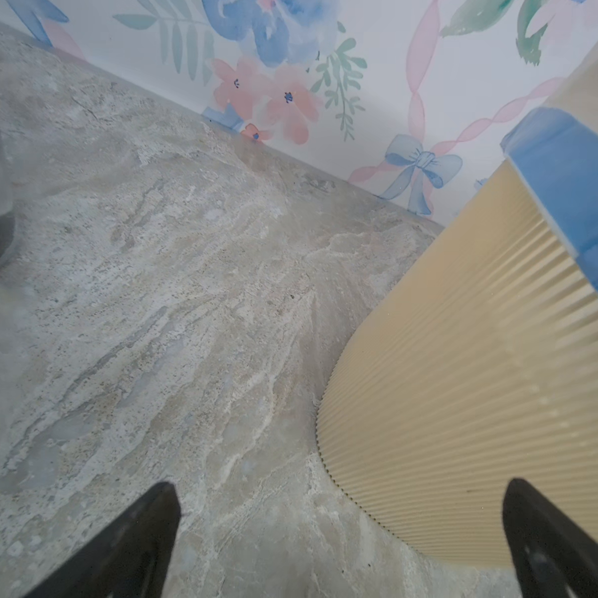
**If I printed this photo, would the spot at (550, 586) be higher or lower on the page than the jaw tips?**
lower

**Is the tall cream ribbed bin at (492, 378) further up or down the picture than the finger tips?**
up

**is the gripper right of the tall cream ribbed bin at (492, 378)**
no

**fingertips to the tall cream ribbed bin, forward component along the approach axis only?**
approximately 6.0 cm

